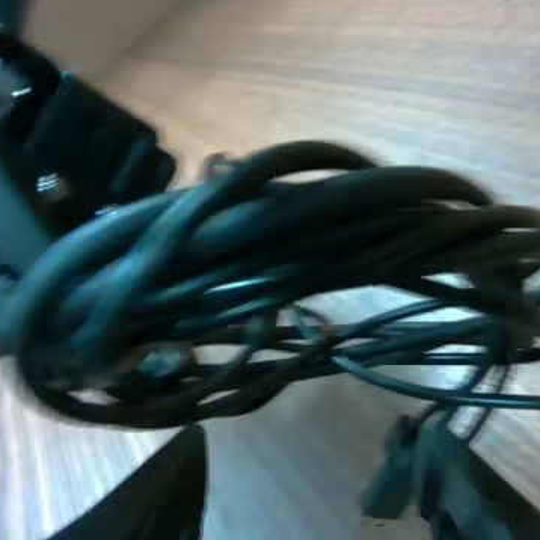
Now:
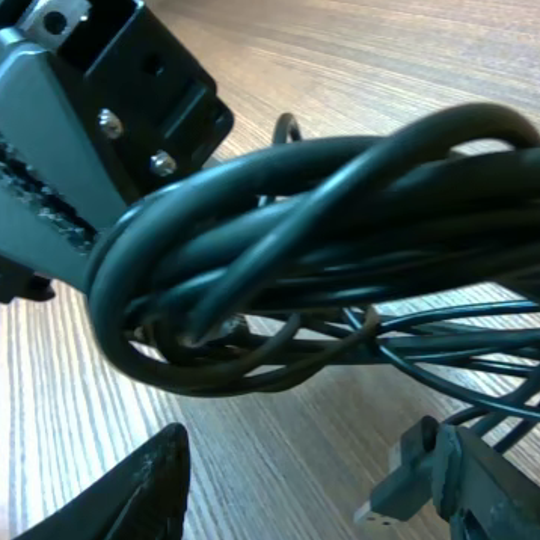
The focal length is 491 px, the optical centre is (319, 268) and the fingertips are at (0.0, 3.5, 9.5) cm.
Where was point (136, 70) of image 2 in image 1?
[74, 133]
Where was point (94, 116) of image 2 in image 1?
[33, 185]
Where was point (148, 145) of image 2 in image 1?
[95, 201]
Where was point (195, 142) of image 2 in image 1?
[141, 191]
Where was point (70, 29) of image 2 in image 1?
[5, 106]
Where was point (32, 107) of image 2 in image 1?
out of view
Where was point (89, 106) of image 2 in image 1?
[28, 176]
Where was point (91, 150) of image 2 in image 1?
[32, 216]
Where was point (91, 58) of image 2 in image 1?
[28, 130]
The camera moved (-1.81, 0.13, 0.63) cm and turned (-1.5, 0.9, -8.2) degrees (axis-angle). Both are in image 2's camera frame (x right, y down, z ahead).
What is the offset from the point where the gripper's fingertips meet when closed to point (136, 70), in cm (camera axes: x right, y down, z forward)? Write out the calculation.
Same point in image 1: (74, 133)
Lens distortion: small
Without the rotation = (74, 133) rotated by (1.5, -0.9, 8.2) degrees = (85, 83)
Parallax in x = 85 - 136 = -51 px
Pixels from centre = 85 - 319 = -234 px
Depth = (focal length * move right - pixels from centre * move ahead) / parallax = (491 * (-1.81) - (-234) * 0.63) / (-51) = (-888.71 - (-147.42)) / (-51) = -741.29 / (-51) = 14.5 cm
Right of the camera = (x - centre x) * depth / focal length = (136 - 319) * 14.5 / 491 = -5.4 cm
Down from the camera = (y - centre y) * depth / focal length = (70 - 268) * 14.5 / 491 = -5.8 cm
From the fingertips = (right, down, depth) - fingertips = (-5.4, -5.8, 14.5) - (0.0, 3.5, 9.5) = (-5.4, -9.3, 5.0) cm
Is that point where the fingertips would close? no
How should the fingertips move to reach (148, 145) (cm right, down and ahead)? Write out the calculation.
Same point in image 1: (95, 201)
Lens distortion: small
Without the rotation = (95, 201) rotated by (1.5, -0.9, 8.2) degrees = (97, 155)
Parallax in x = 97 - 148 = -51 px
Pixels from centre = 97 - 319 = -222 px
Depth = (focal length * move right - pixels from centre * move ahead) / parallax = (491 * (-1.81) - (-222) * 0.63) / (-51) = (-888.71 - (-139.86)) / (-51) = -748.85 / (-51) = 14.7 cm
Right of the camera = (x - centre x) * depth / focal length = (148 - 319) * 14.7 / 491 = -5.1 cm
Down from the camera = (y - centre y) * depth / focal length = (145 - 268) * 14.7 / 491 = -3.7 cm
From the fingertips = (right, down, depth) - fingertips = (-5.1, -3.7, 14.7) - (0.0, 3.5, 9.5) = (-5.1, -7.2, 5.2) cm
Is that point where the fingertips would close? no
